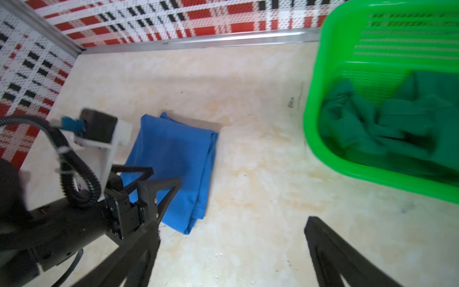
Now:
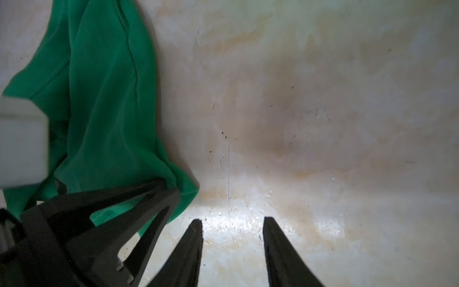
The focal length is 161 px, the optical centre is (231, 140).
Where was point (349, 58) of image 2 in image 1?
[374, 250]
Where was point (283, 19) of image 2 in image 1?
[337, 209]
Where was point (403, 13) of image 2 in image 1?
[403, 239]
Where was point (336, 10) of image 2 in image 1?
[368, 220]
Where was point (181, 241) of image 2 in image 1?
on the gripper
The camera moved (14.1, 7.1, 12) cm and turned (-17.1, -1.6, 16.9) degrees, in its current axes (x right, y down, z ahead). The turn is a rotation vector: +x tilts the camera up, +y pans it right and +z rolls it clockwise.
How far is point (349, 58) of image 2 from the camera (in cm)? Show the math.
Match in image 1: (374, 250)
Lens distortion: small, but non-square pixels can throw off triangulation
Depth: about 12.7 cm
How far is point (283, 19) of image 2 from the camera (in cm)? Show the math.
Match in image 1: (337, 209)
Lens distortion: small, but non-square pixels can throw off triangulation
Depth: about 14.1 cm
